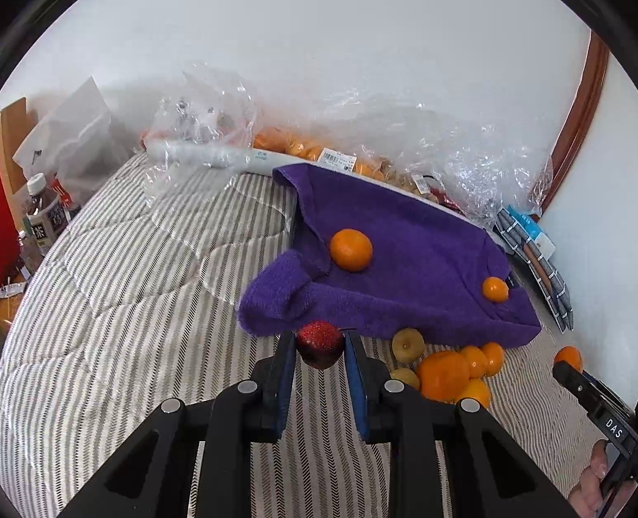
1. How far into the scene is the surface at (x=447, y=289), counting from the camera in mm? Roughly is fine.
Around 268 millimeters.
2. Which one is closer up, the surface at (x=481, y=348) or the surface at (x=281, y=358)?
The surface at (x=281, y=358).
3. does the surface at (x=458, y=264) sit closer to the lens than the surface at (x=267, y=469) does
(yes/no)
No.
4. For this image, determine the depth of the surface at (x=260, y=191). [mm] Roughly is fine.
Around 305 millimeters.
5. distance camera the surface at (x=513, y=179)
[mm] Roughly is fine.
Around 338 millimeters.
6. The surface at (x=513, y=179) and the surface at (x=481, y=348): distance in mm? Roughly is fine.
Around 329 millimeters.
